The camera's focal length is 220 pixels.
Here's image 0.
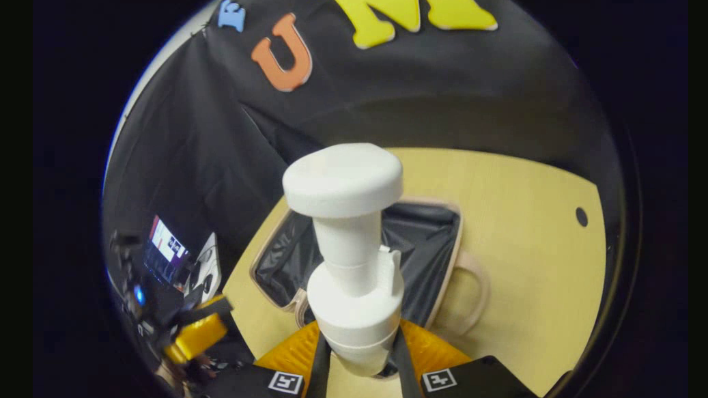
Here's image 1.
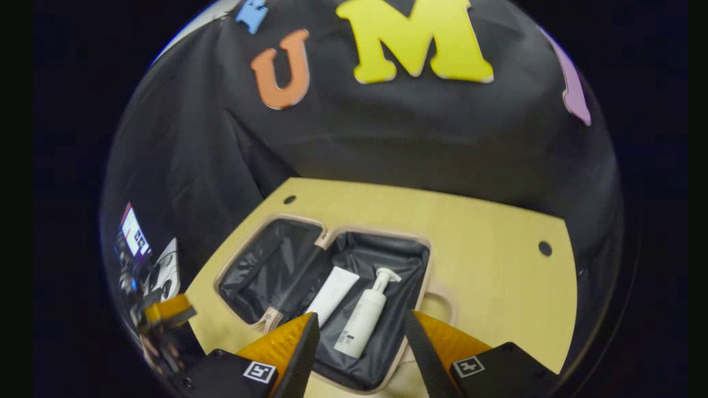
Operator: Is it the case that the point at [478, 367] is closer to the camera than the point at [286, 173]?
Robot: yep
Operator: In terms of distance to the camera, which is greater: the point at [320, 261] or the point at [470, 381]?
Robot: I think the point at [320, 261].
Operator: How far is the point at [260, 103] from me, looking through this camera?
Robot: Estimated at 609 mm.
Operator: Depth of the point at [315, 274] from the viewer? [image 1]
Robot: I'd say 396 mm.
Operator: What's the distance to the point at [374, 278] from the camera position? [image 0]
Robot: Its depth is about 78 mm.
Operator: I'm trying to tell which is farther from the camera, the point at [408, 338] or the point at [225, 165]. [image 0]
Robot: The point at [225, 165] is more distant.
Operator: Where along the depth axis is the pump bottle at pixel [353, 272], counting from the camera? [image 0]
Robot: It's about 72 mm away.
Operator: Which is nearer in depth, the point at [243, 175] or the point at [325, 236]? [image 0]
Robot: The point at [325, 236] is the nearer one.
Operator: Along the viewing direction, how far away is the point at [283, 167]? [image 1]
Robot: Its depth is about 772 mm.
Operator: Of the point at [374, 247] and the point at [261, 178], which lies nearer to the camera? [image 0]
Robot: Looks like the point at [374, 247].
